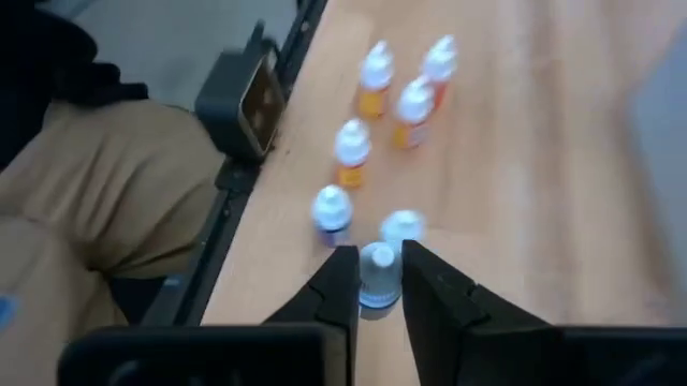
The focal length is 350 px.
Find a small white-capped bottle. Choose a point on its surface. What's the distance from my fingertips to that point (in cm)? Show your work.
Where the fingertips would meet: at (378, 253), depth ≈ 10.9 cm
Small white-capped bottle: at (351, 145), depth ≈ 17.7 cm
Ahead = object depth - fingertip depth = 17.7 - 10.9 = 6.8 cm
Right of the fingertips ≈ -0.7 cm
Down from the fingertips ≈ -4.4 cm
Distance = sqrt(ahead^2 + right^2 + down^2) = sqrt(6.8^2 + (-0.7)^2 + (-4.4)^2) = 8.1 cm
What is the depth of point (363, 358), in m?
0.167
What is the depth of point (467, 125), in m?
0.228
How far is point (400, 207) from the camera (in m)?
0.203
